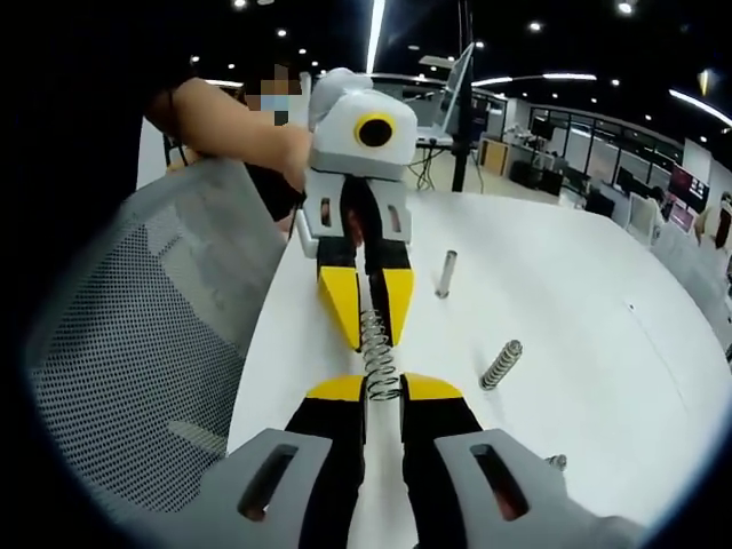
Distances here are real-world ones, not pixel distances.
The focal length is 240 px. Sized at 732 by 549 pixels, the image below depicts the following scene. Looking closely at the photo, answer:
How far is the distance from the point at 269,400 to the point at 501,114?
265.83 inches

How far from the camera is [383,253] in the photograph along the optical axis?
15.6cm

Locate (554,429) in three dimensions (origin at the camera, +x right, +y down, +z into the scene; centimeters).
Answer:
(15.5, 14.0, 13.2)

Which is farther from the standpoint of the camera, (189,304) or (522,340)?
(522,340)

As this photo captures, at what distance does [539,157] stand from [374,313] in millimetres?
5815

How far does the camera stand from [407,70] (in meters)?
4.168

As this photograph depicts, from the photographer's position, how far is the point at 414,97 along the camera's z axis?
459.5 centimetres

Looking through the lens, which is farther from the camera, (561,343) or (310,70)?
(310,70)

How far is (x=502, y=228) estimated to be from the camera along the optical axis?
1.488ft

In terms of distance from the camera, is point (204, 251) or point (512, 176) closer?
point (204, 251)

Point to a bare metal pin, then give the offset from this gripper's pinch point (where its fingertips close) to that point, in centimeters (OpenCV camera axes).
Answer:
[447, 276], offset (7.4, -5.5, 13.4)

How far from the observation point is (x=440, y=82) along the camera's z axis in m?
4.338

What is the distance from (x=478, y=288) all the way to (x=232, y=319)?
29.2 cm

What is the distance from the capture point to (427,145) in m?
0.470

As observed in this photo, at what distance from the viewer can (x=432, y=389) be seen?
0.289 ft

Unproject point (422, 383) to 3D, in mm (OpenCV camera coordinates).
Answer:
(20, 49, 94)

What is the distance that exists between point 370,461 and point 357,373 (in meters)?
0.078

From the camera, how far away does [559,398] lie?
0.156 meters
